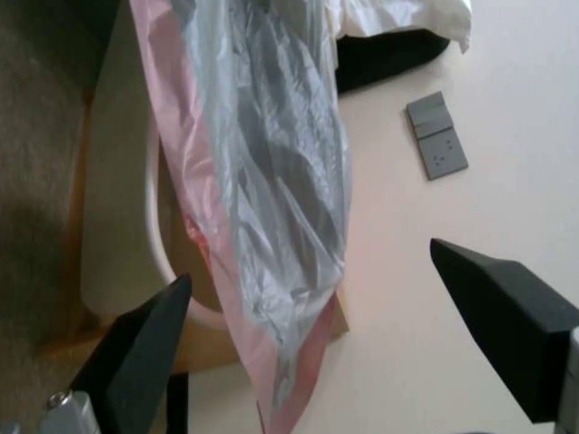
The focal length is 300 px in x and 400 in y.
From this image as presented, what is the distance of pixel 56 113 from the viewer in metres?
0.57

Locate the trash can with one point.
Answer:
[153,242]

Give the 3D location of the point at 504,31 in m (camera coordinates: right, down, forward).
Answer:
(0.573, -0.373, 0.785)

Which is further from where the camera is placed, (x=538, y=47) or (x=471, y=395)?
(x=538, y=47)

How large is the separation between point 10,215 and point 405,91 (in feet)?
2.85

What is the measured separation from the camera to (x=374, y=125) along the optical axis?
802mm

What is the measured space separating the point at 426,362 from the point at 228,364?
0.43 meters

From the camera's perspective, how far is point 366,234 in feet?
2.33

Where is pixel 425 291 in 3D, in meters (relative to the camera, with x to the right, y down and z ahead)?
(0.287, 0.119, 0.628)

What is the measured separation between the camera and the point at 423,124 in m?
0.76

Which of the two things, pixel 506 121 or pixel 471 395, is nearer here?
pixel 471 395

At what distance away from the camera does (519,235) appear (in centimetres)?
61.0

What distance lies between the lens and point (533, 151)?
0.66 m

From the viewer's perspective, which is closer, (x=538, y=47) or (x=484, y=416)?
(x=484, y=416)

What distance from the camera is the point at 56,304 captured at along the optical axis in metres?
0.51

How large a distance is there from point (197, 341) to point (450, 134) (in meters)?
0.68

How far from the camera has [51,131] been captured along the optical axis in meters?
0.56

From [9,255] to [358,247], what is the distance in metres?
0.64
